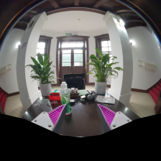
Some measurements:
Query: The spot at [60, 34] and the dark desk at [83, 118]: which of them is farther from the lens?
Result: Of the spot at [60, 34] and the dark desk at [83, 118], the more remote from the camera is the spot at [60, 34].
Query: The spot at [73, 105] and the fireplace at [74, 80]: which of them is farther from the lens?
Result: Of the spot at [73, 105] and the fireplace at [74, 80], the more remote from the camera is the fireplace at [74, 80].
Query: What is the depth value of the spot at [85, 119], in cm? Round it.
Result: The range from the camera to the spot at [85, 119] is 35 cm.
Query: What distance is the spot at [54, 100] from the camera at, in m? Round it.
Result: The camera is separated from the spot at [54, 100] by 0.58 m.
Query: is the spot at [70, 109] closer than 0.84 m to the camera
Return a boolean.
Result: true
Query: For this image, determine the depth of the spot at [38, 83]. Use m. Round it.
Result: Seen from the camera, the spot at [38, 83] lies at a depth of 3.23 m.
